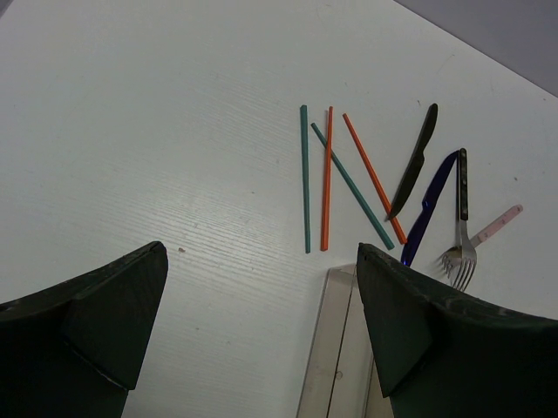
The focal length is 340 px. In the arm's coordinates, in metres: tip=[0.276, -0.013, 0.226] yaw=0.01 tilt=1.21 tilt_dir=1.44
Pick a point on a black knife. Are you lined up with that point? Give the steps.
Black knife: pixel (417, 160)
Spot straight below the gripper: (191, 289)
Error right in the picture ≈ 0.293 m
Error up in the picture ≈ 0.184 m
Picture right, in the arm's axes = (cos(yaw), sin(yaw)) = (cos(0.01), sin(0.01)) = (1.000, 0.010)
Picture up, in the arm's axes = (-sin(yaw), cos(yaw)) = (-0.010, 1.000)
Move = error right · picture right + error up · picture up = 0.293 · (1.000, 0.010) + 0.184 · (-0.010, 1.000) = (0.291, 0.187) m
Target = tip + move = (0.276, -0.013) + (0.291, 0.187) = (0.567, 0.174) m
Distance to move = √(0.291² + 0.187²) = 0.346 m
Lined up (within 0.02 m)? 0.346 ≥ 0.02, so no
